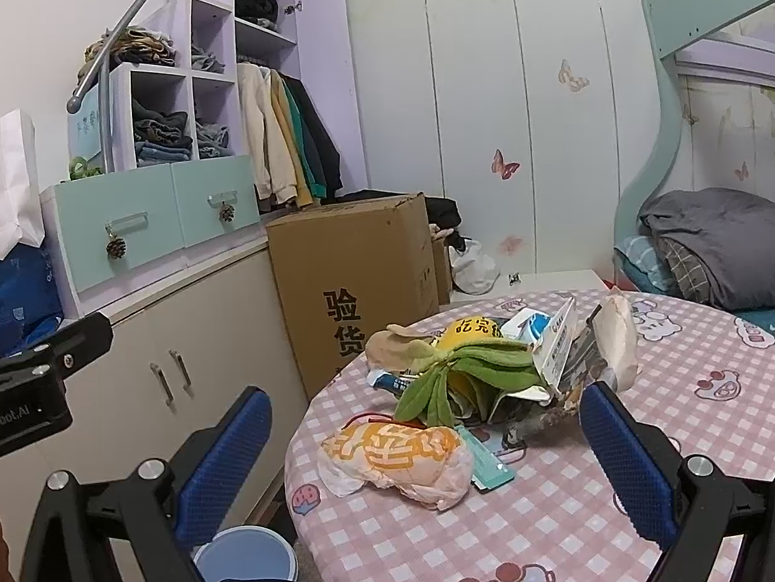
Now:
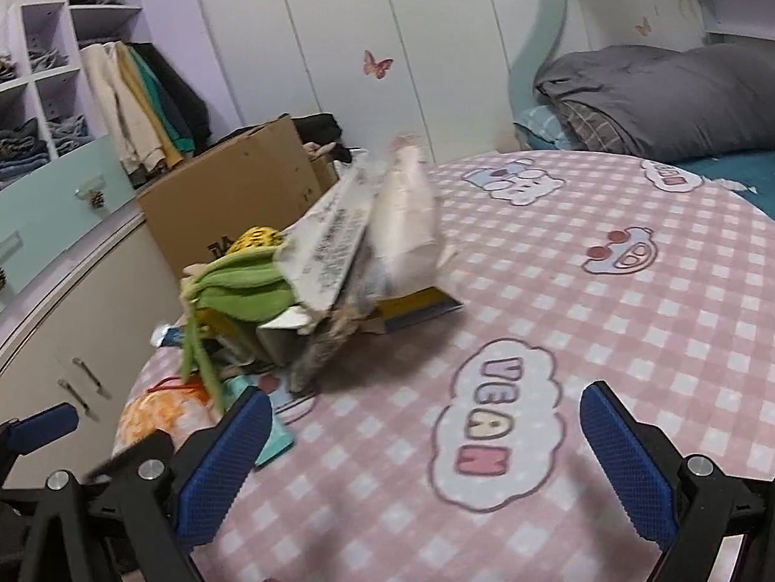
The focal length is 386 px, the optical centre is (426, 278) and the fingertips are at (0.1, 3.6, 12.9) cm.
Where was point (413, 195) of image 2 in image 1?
[629, 332]
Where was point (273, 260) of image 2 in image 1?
[528, 351]
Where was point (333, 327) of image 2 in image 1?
[565, 405]
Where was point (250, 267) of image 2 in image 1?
[503, 351]
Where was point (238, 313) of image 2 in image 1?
[490, 381]
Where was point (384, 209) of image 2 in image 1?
[610, 338]
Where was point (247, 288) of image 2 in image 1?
[500, 366]
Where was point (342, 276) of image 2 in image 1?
[561, 372]
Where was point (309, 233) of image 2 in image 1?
[549, 338]
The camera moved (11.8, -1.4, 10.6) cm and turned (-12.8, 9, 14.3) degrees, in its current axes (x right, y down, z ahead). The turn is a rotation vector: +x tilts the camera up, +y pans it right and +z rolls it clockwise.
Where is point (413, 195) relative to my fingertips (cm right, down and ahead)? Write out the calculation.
Match in image 1: (629, 332)
Lens distortion: too large to triangulate
Depth by eye ≈ 18.5 cm
Right of the camera = (x - centre x) · depth / focal length = (413 - 426) · 18.5 / 386 = -0.6 cm
Down from the camera = (y - centre y) · depth / focal length = (195 - 278) · 18.5 / 386 = -4.0 cm
Offset = (right, down, depth) - fingertips = (-0.6, -4.0, 18.5) - (0.1, 3.6, 12.9) = (-0.7, -7.6, 5.6) cm
Between the fingers? no
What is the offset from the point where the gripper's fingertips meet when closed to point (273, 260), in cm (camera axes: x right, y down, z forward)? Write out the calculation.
Match in image 1: (528, 351)
Lens distortion: small
Corrected for the turn = (528, 351) rotated by (12.8, -9, -14.3) degrees = (468, 245)
Disparity in x = 468 - 273 = 195 px
Pixels from centre = 468 - 426 = 42 px
Depth = (focal length · move right - pixels from centre · move ahead) / disparity = (386 · 11.8 - 42 · 10.6) / 195 = (4554.8 - 445.2) / 195 = 4109.6 / 195 = 21.1 cm
Right of the camera ≈ -8.8 cm
Down from the camera ≈ -1.1 cm
Offset = (right, down, depth) - fingertips = (-8.8, -1.1, 21.1) - (0.1, 3.6, 12.9) = (-8.9, -4.7, 8.2) cm
Between the fingers? no
